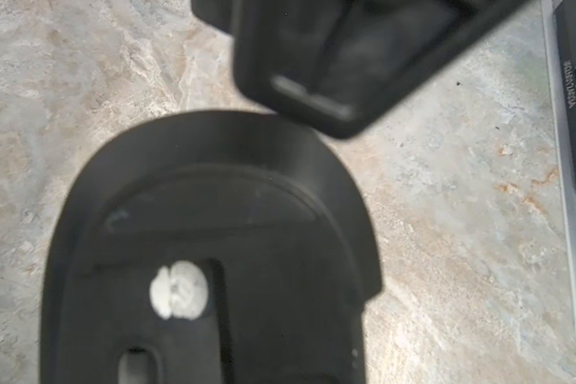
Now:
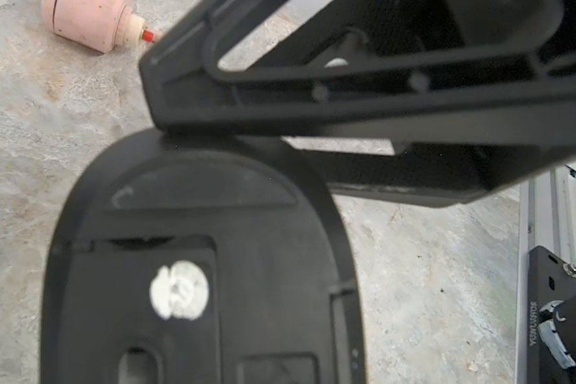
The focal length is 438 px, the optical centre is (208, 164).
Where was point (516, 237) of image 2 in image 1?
[537, 0]
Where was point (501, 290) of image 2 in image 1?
[527, 61]
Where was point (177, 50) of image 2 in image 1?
moved
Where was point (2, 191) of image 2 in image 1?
out of view
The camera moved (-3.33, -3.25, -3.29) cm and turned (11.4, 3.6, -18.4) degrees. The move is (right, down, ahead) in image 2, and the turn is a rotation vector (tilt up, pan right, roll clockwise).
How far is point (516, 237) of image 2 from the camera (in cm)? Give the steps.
In image 1: (537, 0)
Lens distortion: small, but non-square pixels can throw off triangulation
Depth by eye: about 45.2 cm
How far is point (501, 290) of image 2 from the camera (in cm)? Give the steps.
In image 1: (527, 61)
Lens distortion: small, but non-square pixels can throw off triangulation
Depth by eye: about 39.5 cm
